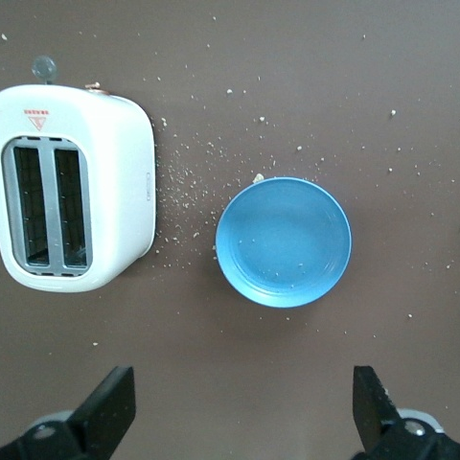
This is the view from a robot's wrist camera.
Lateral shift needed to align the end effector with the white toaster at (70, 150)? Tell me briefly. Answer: About 19.4 centimeters to the left.
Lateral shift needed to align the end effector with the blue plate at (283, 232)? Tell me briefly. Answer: About 3.1 centimeters to the right.
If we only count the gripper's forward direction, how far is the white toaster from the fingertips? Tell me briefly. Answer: 22.6 centimeters forward.
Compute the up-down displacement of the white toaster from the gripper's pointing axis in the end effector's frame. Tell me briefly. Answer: Nudge it 12.8 centimeters up.
